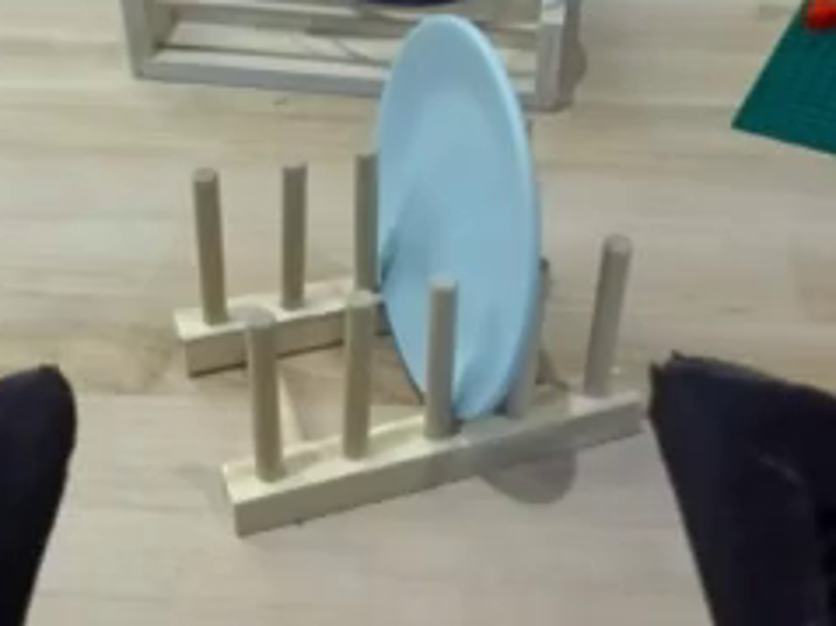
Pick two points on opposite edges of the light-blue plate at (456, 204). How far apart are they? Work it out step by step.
Physical span: about 11.0 cm
Edge pixels: (459, 19), (459, 417)
Span in pixels = 417 - 19 = 398 px
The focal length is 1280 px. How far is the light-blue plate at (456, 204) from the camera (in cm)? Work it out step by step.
Distance from the camera = focal length * physical span / span in pixels = 1280 * 11.0 / 398 = 35.4 cm
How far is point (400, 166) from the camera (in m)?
0.40
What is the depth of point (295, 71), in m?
0.54
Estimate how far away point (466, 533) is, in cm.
36.1
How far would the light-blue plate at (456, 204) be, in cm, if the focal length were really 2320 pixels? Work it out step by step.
Distance from the camera = focal length * physical span / span in pixels = 2320 * 11.0 / 398 = 64.1 cm
